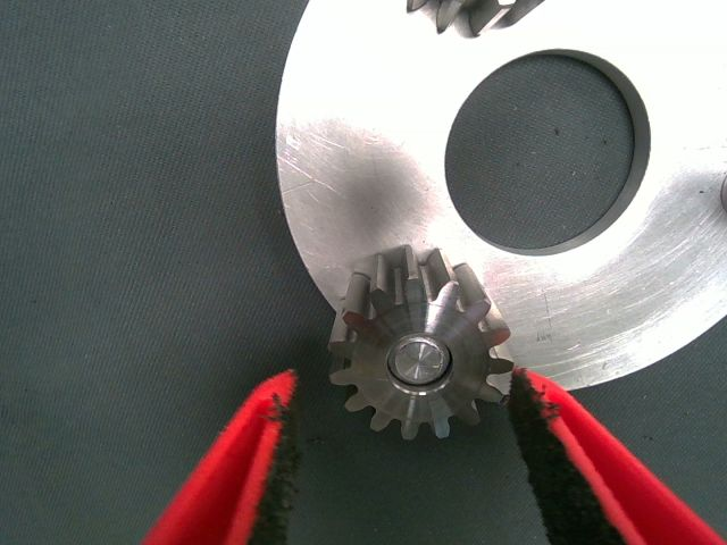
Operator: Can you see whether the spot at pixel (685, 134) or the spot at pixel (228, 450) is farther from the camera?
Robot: spot at pixel (685, 134)
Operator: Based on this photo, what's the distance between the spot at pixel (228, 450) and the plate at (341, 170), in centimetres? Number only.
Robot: 7.1
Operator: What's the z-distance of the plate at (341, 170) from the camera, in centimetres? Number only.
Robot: 11.1
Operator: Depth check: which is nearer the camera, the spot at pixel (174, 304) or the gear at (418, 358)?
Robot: gear at (418, 358)
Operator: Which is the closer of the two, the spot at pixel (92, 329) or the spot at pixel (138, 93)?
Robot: spot at pixel (138, 93)
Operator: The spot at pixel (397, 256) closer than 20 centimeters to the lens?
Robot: Yes
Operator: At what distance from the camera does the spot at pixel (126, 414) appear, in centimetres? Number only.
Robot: 14.6
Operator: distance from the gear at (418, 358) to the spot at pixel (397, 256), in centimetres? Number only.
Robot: 3.1
